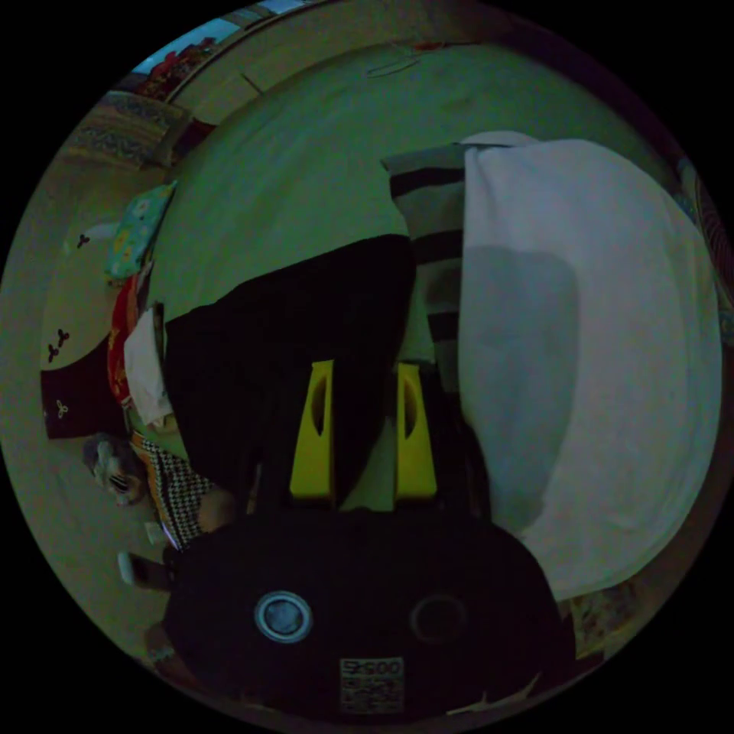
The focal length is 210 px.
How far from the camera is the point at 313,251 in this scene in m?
0.301

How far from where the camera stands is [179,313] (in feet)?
1.627
